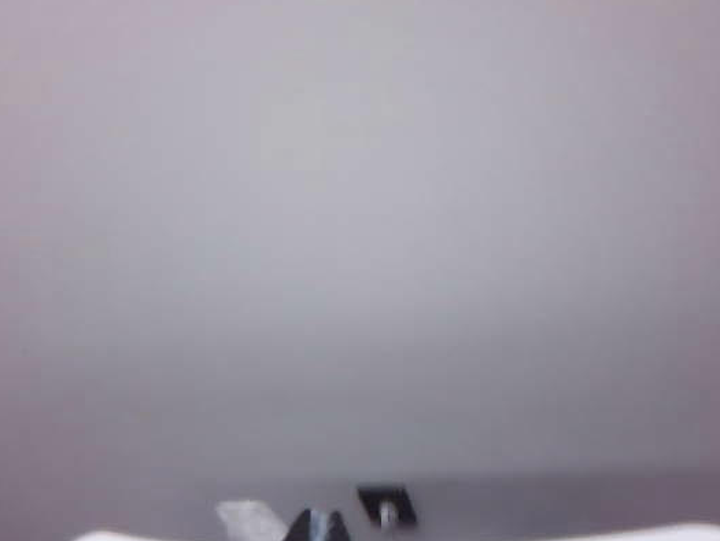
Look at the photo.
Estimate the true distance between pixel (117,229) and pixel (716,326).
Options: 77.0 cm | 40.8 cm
77.0 cm
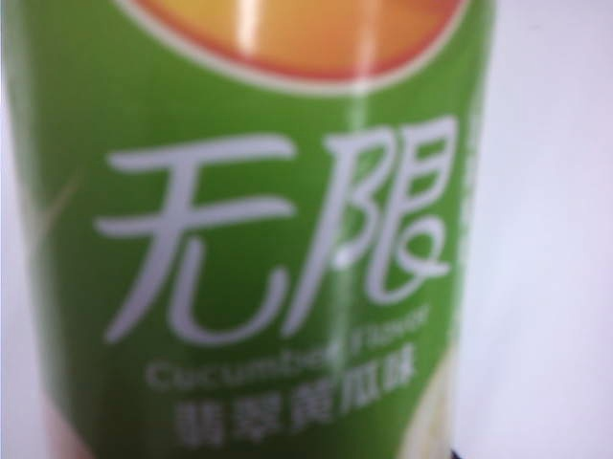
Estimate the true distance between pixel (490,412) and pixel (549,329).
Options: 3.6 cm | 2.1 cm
3.6 cm
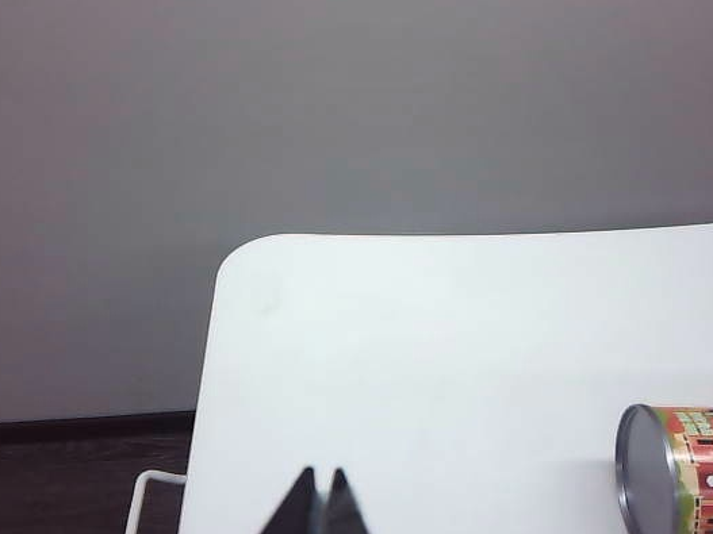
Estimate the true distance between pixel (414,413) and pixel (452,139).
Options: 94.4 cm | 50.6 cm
50.6 cm
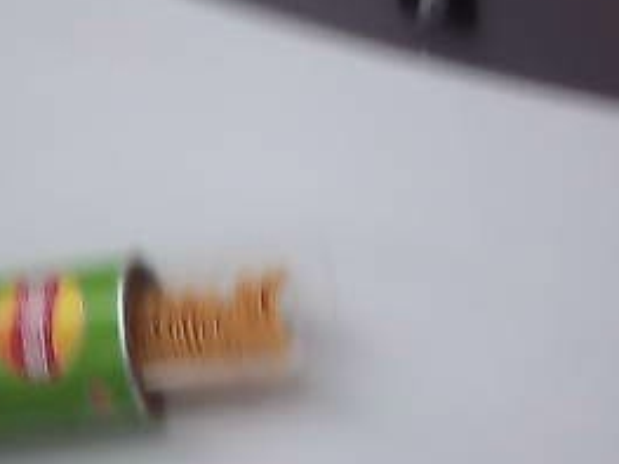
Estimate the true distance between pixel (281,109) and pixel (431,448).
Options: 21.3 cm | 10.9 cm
21.3 cm
